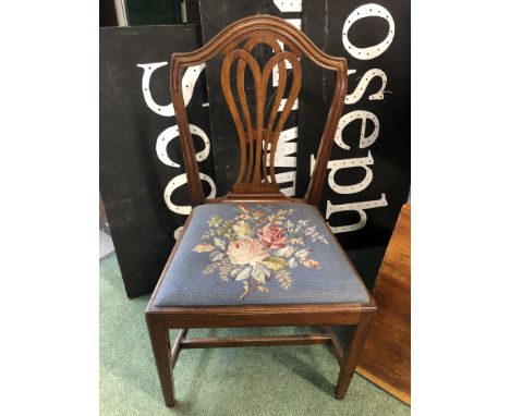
sensor-to-wooden panel distance: 1119 mm
distance between the wooden panel located at column 391, row 317 and the upholstered seat located at column 259, row 259: 431 mm
depth of the upholstered seat: 974 mm
the black painted board located at column 145, row 147 camera distance: 1262 mm
point column 317, row 285 depth (from camera): 916 mm
point column 341, row 197 distance from lens: 1559 mm
spatial distance point column 317, row 285 to point column 155, row 47: 790 mm
point column 155, row 47 camera range: 1143 mm
